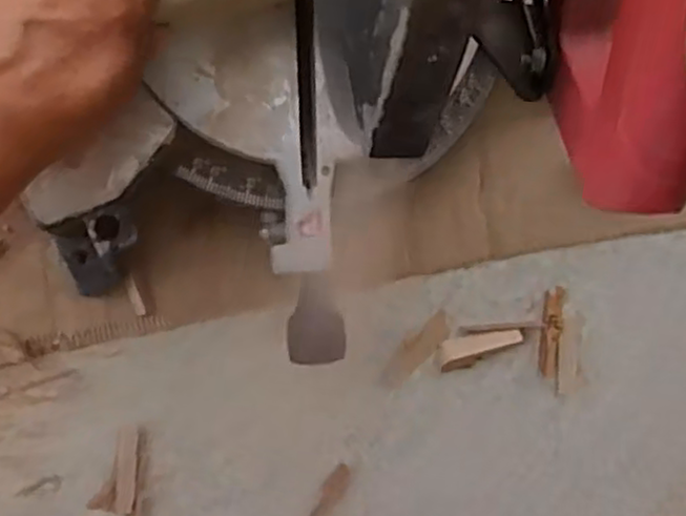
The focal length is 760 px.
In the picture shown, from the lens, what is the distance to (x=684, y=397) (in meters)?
0.647

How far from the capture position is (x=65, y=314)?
54.1 centimetres

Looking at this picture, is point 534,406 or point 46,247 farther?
point 534,406

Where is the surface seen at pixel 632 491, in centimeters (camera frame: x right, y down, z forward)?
(23.9, 19.2, 64.5)

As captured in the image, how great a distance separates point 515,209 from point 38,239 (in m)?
0.365

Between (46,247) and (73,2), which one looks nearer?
(73,2)

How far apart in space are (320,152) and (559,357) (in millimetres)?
274

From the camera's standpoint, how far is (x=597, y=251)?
0.631 m

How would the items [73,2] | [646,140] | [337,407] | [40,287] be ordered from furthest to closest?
[337,407], [40,287], [73,2], [646,140]

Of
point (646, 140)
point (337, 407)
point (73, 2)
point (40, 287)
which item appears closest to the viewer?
point (646, 140)

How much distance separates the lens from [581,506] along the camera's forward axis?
2.085 feet

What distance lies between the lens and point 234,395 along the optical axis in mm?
571

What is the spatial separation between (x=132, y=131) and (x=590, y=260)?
37.9 cm

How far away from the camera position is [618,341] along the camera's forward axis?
0.639m

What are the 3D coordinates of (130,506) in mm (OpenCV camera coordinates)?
(-156, 182, 556)

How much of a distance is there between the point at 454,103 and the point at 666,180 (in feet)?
1.015

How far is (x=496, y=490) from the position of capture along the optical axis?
62.2 cm

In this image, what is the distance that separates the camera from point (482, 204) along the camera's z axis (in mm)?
606

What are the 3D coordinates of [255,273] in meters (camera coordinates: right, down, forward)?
(-0.066, 0.012, 0.568)

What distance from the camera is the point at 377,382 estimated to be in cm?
59.9

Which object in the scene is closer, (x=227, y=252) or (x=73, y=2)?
(x=73, y=2)

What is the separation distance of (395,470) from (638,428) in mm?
208

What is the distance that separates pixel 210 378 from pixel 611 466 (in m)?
0.339
